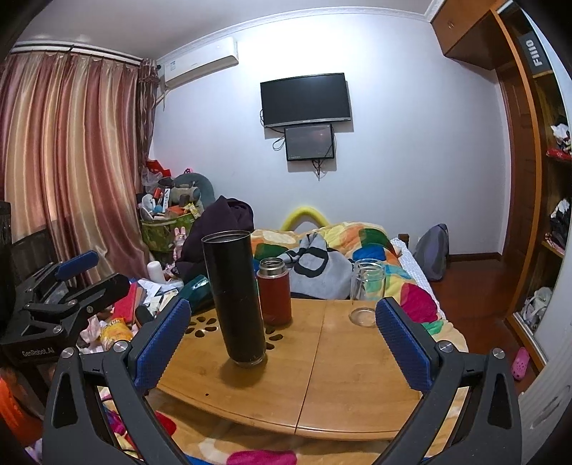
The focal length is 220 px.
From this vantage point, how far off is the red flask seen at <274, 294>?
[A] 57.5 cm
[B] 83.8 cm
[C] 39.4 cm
[C] 39.4 cm
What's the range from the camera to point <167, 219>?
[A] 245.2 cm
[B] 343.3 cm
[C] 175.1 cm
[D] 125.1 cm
[C] 175.1 cm
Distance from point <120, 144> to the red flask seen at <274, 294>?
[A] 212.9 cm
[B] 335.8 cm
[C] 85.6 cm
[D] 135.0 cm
[A] 212.9 cm
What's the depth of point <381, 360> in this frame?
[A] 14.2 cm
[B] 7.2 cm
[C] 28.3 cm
[C] 28.3 cm
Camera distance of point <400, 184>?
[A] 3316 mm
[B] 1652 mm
[B] 1652 mm
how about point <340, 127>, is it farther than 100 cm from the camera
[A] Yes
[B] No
[A] Yes
